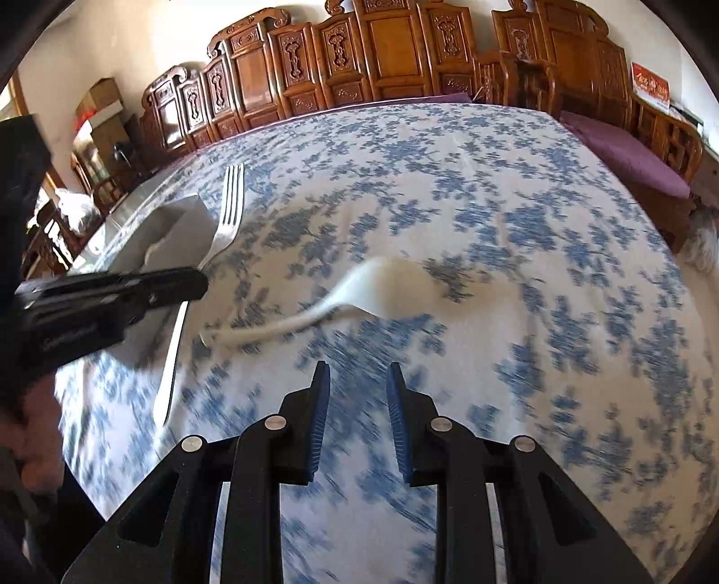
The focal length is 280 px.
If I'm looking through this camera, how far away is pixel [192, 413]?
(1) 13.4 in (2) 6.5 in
2
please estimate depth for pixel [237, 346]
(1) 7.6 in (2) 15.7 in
1
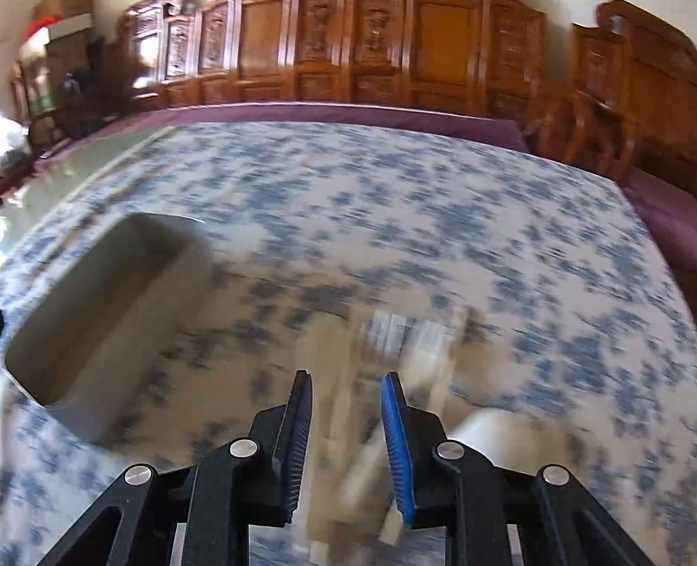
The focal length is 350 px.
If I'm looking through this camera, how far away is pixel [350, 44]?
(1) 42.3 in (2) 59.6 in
1
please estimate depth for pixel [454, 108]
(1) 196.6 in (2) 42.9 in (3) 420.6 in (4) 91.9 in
2
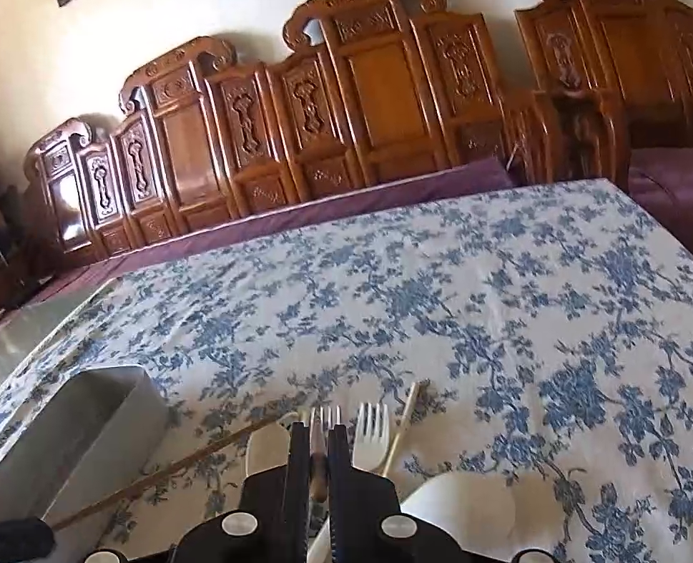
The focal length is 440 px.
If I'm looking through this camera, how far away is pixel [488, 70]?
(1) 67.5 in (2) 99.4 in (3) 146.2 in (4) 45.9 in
4
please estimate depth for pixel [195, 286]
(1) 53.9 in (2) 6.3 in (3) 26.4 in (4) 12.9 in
3
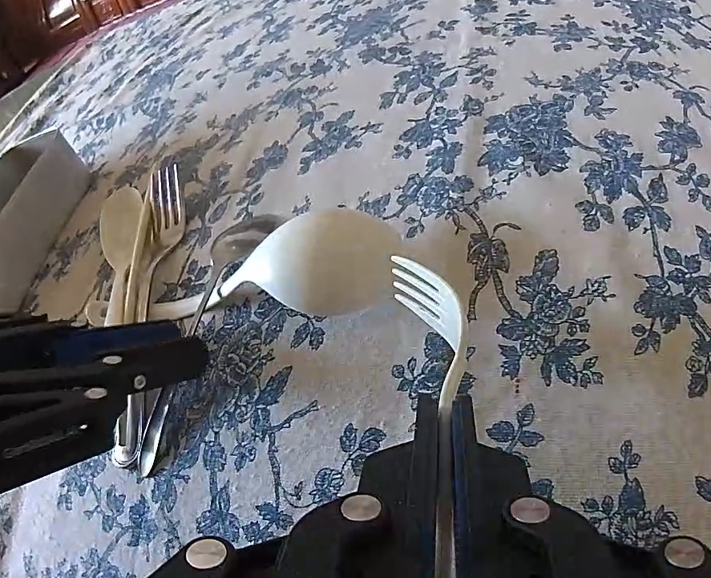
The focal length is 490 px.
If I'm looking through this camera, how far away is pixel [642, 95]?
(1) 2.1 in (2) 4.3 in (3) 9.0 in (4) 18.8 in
3
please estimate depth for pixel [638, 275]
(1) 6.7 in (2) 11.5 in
1
